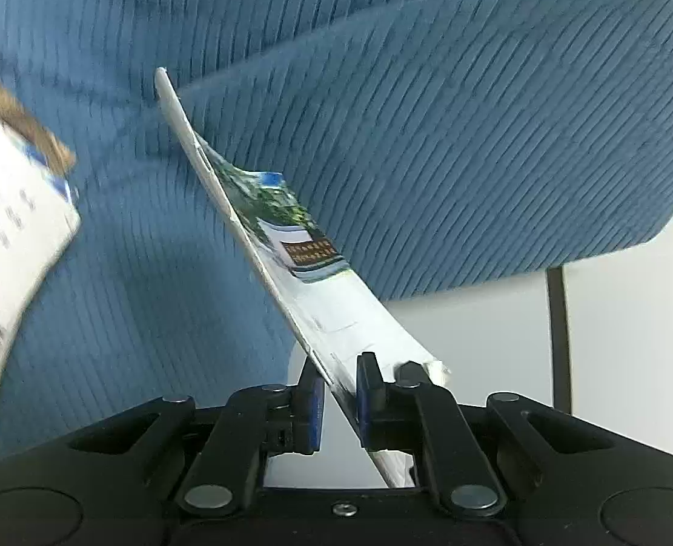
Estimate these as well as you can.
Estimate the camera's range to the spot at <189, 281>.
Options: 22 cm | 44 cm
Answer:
44 cm
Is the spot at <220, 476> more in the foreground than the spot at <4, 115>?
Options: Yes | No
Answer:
Yes
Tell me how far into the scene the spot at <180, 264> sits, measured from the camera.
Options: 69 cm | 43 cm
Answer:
43 cm
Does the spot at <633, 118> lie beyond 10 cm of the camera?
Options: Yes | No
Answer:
Yes
